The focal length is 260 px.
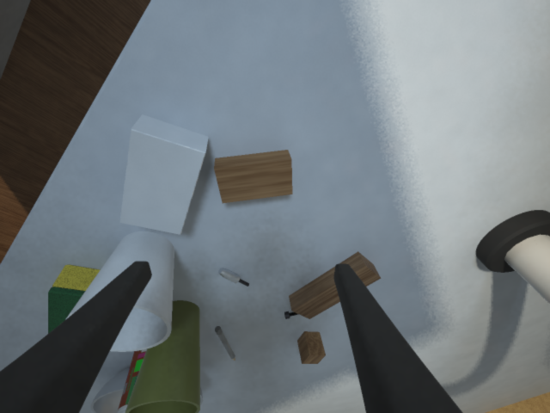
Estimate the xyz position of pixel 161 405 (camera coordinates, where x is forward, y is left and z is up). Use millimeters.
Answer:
(268, 118, -207)

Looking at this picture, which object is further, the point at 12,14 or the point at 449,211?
the point at 12,14

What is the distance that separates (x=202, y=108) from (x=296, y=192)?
0.339ft

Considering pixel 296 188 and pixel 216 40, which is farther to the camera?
pixel 296 188

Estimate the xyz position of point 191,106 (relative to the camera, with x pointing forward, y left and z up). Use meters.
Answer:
(0.175, 0.057, 0.068)

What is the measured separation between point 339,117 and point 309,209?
0.089 meters

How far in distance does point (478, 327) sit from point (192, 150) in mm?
597

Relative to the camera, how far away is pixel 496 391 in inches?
32.60

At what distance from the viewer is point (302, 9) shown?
15.0cm

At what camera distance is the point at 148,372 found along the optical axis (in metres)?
0.243

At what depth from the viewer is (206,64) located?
16.1 centimetres

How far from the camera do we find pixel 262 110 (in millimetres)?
183

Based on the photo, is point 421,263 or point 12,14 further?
point 12,14

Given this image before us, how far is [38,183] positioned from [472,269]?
1.320 meters

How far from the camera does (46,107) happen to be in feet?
2.667

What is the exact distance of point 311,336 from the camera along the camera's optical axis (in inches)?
15.60

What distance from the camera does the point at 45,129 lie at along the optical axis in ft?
2.797
